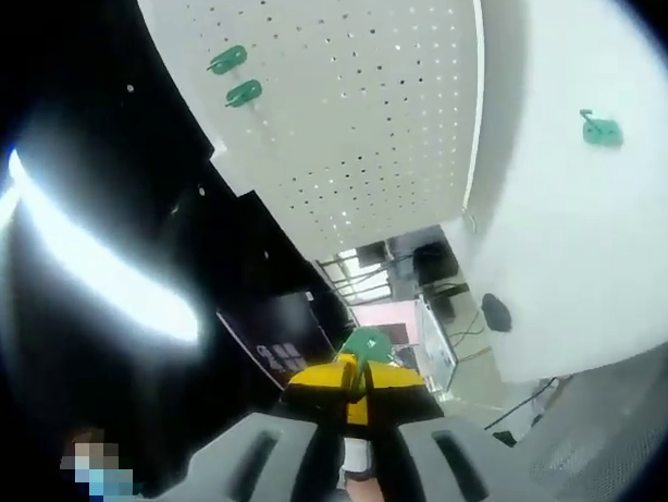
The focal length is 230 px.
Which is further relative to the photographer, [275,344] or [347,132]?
[275,344]

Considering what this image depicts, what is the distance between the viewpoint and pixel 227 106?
220 mm

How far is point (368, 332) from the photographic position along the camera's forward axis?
4.91 inches

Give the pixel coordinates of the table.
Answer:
(601,258)

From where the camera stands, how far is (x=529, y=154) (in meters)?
0.187

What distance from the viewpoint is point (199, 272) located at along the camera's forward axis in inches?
89.88

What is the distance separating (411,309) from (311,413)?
70.9cm

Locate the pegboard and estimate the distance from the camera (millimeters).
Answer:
(361, 106), 249 millimeters

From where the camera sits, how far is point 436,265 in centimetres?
256.2

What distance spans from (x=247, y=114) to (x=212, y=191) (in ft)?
9.496

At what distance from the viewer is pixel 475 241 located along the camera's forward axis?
43.4 cm

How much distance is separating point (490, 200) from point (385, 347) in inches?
13.76

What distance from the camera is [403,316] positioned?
73.7 centimetres

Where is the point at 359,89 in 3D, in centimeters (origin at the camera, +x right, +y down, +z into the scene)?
(2.6, -19.6, 23.0)

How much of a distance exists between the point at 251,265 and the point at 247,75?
328.3cm

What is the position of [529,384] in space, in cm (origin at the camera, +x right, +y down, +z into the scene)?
(35.6, 25.3, 25.5)

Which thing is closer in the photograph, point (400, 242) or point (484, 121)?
point (484, 121)

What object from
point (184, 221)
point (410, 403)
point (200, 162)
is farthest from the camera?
point (200, 162)

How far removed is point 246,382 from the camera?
8.082 feet
